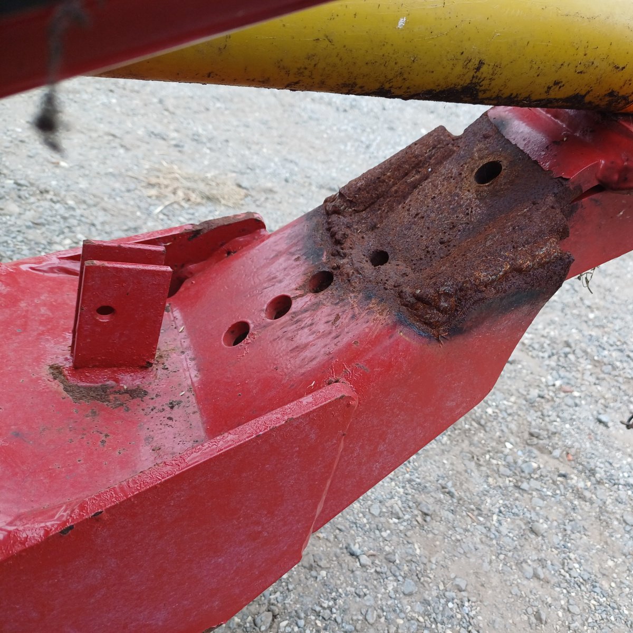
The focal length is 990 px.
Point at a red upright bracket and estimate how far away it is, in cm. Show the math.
Pixel: (119, 304)
Edge pixels: (107, 366), (131, 245)
Span in pixels = sqrt((131 - 107)^2 + (366 - 245)^2) = 123 px
Physical span ≈ 10.0 cm
Distance = focal length * physical span / span in pixels = 990 * 10.0 / 123 = 80.5 cm
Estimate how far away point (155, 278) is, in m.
0.795
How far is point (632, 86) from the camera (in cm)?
78.3
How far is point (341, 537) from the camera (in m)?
1.117
